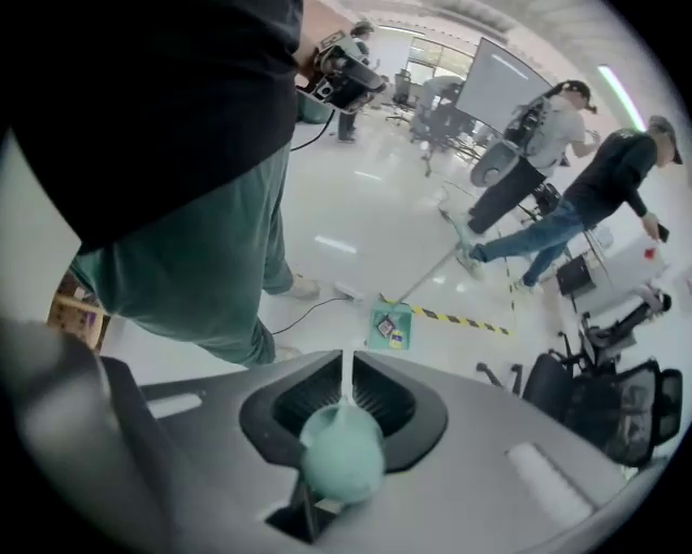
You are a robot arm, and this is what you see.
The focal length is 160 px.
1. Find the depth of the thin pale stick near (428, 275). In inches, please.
21.3
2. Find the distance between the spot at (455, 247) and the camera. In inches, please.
15.6
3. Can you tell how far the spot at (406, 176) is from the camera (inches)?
65.2
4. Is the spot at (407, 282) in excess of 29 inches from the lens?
Yes.
